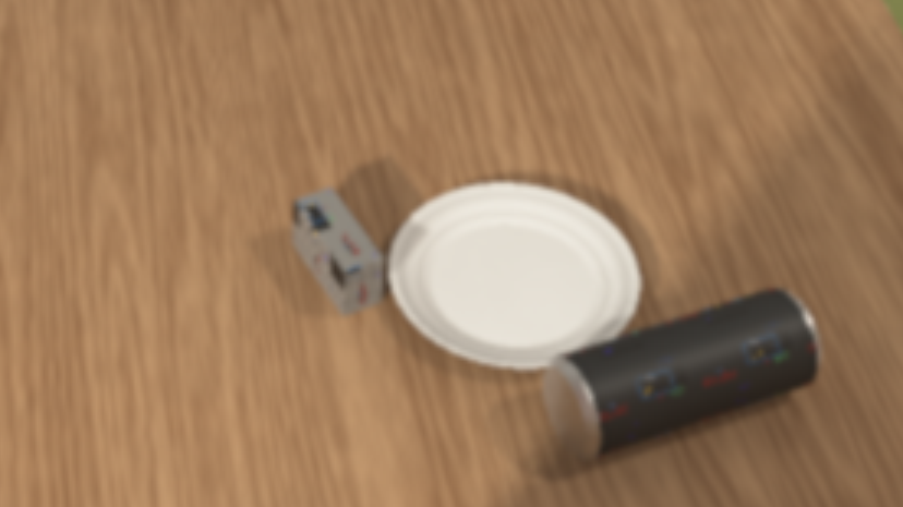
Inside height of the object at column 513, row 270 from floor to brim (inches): 0.4
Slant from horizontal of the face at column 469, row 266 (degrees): 0
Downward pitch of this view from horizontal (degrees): 47
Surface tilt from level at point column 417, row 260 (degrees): 25
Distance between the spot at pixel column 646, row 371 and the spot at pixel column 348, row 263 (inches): 6.5
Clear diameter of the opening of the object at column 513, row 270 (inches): 5.1
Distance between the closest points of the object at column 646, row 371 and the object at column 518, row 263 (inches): 0.5
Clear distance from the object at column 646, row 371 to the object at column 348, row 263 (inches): 4.1
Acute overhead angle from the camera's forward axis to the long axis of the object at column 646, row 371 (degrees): 61
